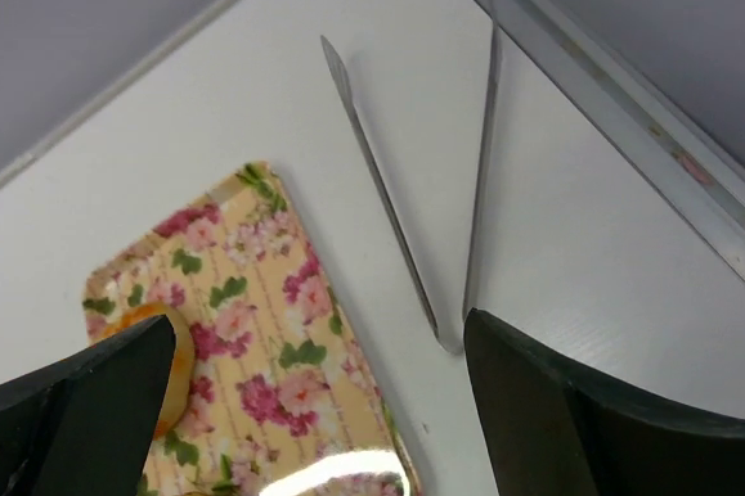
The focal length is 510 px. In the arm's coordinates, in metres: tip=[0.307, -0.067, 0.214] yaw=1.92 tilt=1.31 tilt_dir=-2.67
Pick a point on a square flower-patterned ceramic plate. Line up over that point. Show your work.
Square flower-patterned ceramic plate: at (286, 434)
Spot straight below the gripper: (456, 404)
Offset right in the image: about -0.115 m
Offset up in the image: about -0.014 m
Image right, in the arm's axes = (cos(yaw), sin(yaw)) = (cos(1.92), sin(1.92)) = (-0.342, 0.940)
Image up, in the arm's axes = (-sin(yaw), cos(yaw)) = (-0.940, -0.342)
Move = offset right * image right + offset up * image up = -0.115 * (-0.342, 0.940) + (-0.014) * (-0.940, -0.342) = (0.052, -0.103) m
Goal = tip + move = (0.307, -0.067) + (0.052, -0.103) = (0.359, -0.170) m
Distance to move = sqrt(0.052^2 + (-0.103)^2) = 0.115 m
Lined up already (within 0.02 m)? 0.115 >= 0.02, so no
